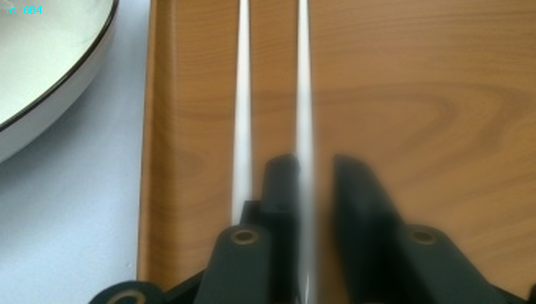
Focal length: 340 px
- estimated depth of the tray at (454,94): 14.4 cm.
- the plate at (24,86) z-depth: 14.1 cm.
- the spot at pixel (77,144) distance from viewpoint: 13.3 cm.
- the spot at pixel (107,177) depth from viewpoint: 12.5 cm.
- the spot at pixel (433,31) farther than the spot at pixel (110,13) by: 4.1 cm.
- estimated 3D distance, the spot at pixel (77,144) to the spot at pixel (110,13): 5.1 cm.
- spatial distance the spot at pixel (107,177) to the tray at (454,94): 14.4 cm.
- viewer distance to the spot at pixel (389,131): 13.2 cm.
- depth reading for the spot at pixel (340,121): 13.5 cm.
